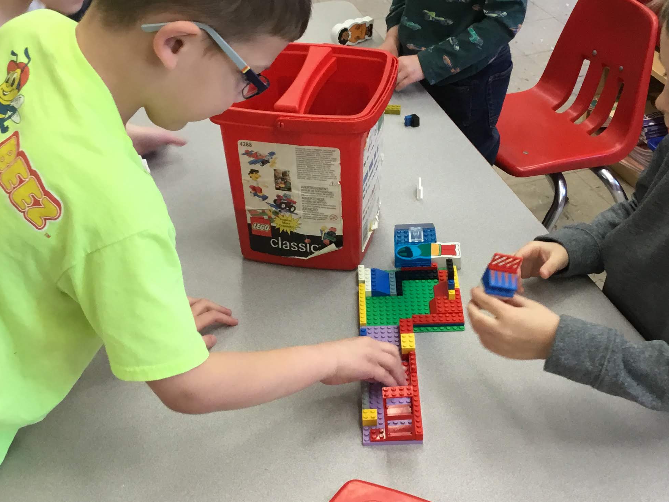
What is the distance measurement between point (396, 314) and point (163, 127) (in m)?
0.38

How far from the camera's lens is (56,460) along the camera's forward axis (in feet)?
2.91

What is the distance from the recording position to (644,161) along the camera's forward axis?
2.31 m

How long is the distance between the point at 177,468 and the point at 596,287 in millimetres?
605

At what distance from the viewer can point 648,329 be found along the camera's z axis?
3.64ft

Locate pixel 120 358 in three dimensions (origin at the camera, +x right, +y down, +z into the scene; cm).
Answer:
(-20, 10, 76)

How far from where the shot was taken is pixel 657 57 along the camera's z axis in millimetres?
2355

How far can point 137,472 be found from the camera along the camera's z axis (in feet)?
2.85

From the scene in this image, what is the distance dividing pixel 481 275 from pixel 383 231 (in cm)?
17

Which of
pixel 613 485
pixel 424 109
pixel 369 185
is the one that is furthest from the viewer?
pixel 424 109

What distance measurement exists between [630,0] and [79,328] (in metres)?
1.37

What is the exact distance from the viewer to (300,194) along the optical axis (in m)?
1.06

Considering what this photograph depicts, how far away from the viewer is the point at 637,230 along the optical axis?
111 cm

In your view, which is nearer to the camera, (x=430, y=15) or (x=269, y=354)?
(x=269, y=354)

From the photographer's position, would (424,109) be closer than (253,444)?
No

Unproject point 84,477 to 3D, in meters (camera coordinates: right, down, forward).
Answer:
(-0.26, 0.24, 0.87)

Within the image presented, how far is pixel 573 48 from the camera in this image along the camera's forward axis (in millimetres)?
1863

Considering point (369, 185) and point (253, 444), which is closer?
point (253, 444)

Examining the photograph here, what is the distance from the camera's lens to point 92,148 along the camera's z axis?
0.74 meters

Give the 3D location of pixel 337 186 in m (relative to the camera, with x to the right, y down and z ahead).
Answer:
(0.00, -0.08, 1.04)

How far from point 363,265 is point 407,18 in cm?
85

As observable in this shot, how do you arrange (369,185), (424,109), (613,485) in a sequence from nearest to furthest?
(613,485) < (369,185) < (424,109)

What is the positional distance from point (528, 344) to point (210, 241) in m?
0.51
